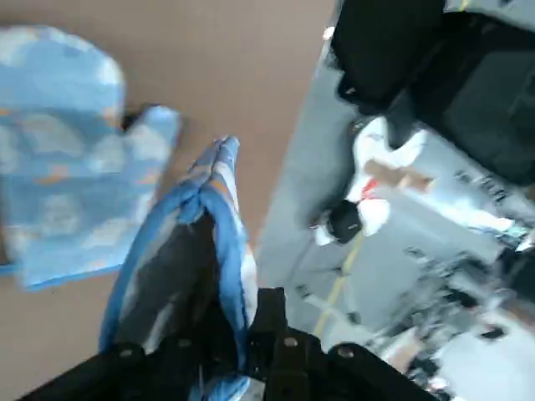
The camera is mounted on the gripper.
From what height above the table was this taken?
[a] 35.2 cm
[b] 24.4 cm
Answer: [a] 35.2 cm
